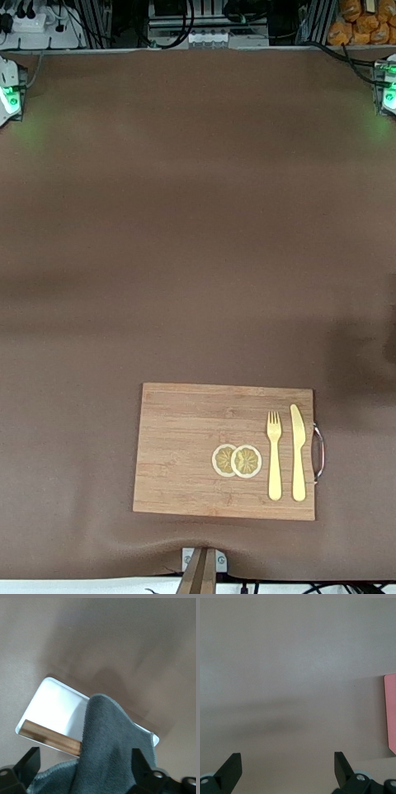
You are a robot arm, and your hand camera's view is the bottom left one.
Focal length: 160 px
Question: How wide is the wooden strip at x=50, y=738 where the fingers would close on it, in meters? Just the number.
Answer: 0.014

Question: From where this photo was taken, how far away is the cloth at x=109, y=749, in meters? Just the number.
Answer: 0.169

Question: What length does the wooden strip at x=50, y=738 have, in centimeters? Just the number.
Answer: 6.1

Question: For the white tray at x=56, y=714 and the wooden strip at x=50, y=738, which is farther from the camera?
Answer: white tray

